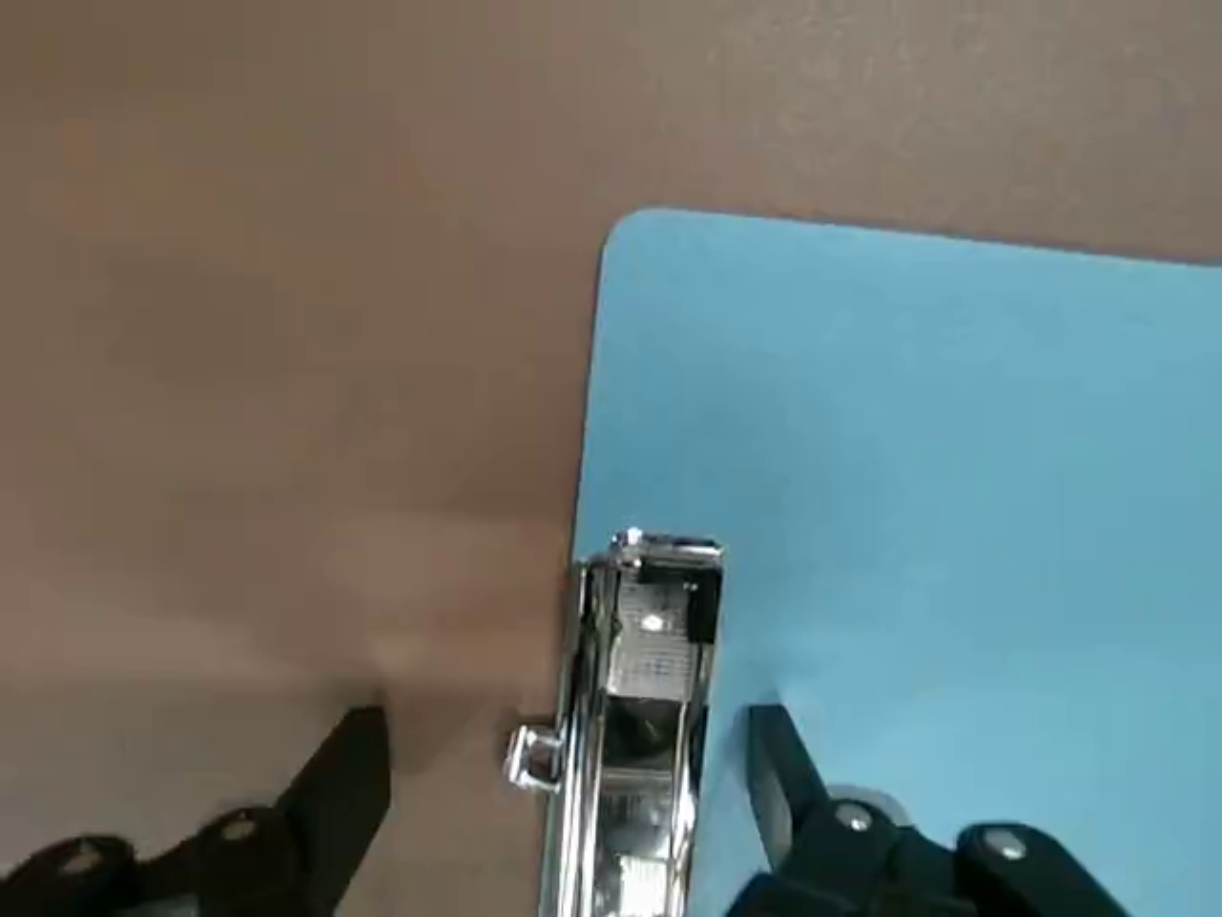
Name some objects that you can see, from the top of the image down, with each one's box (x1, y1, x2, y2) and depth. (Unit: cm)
light blue mat: [575, 210, 1222, 917], 14.3 cm
shiny silver metal object: [504, 529, 722, 917], 14.2 cm

